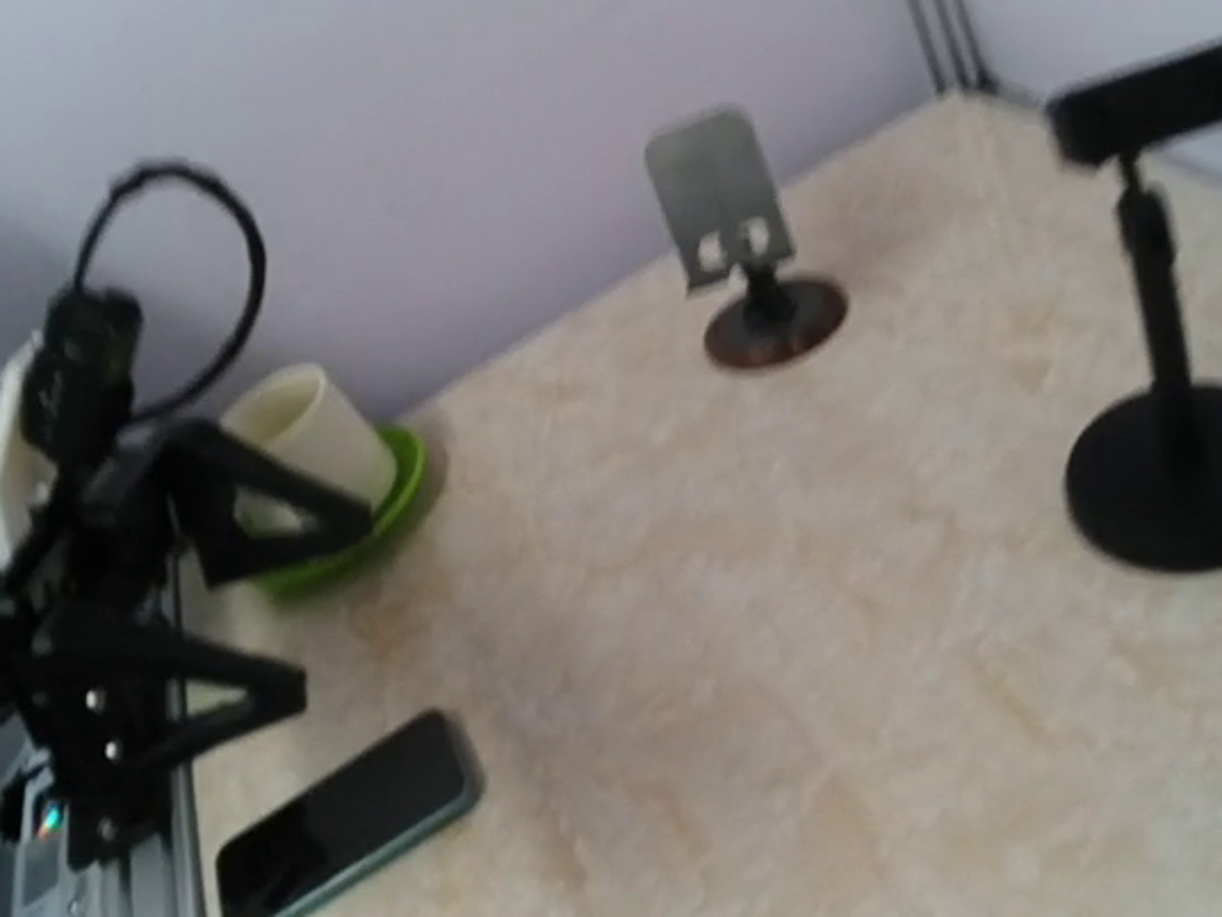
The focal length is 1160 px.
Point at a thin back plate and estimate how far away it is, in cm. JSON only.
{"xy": [707, 163], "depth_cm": 67.1}
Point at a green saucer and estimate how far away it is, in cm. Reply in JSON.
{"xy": [404, 443], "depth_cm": 78.0}
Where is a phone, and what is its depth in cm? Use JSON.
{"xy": [418, 778], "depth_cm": 54.2}
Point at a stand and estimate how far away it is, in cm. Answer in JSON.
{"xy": [1188, 477], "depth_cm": 48.5}
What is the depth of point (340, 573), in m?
0.72
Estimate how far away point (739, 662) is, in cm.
53.4
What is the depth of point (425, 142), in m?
0.80
